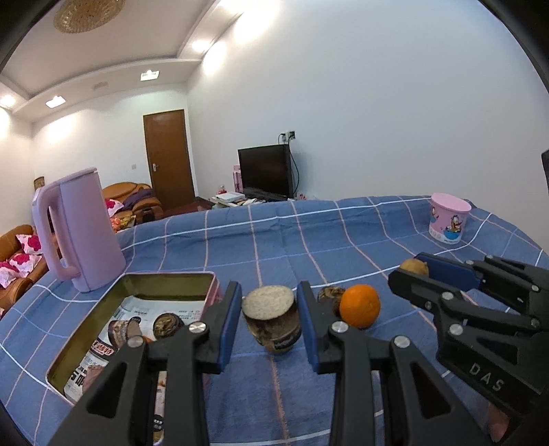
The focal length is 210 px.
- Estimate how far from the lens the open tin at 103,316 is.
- Around 19 cm.
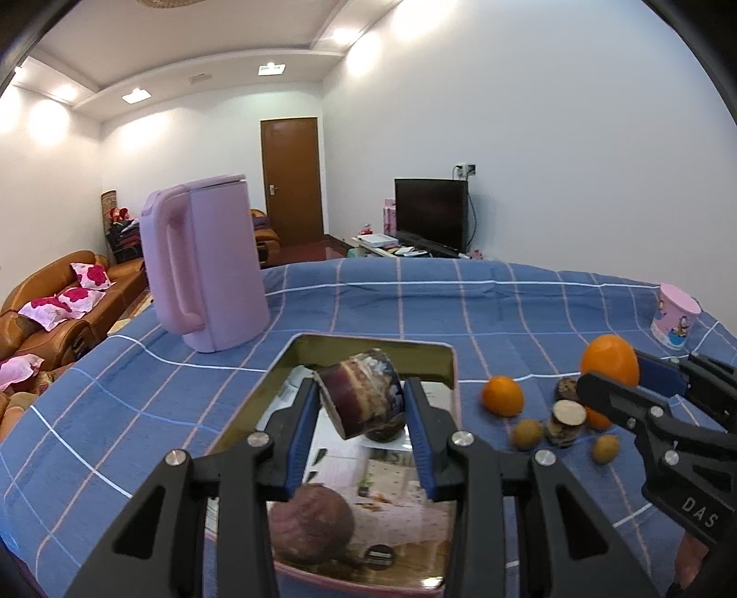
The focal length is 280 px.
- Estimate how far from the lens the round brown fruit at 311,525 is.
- Around 10 cm.
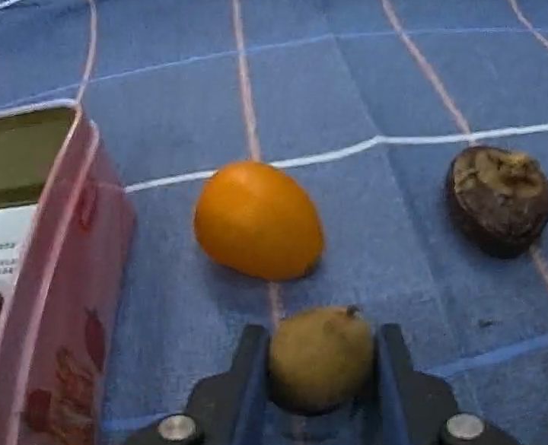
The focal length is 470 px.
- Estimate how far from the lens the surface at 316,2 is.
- Around 25 cm.
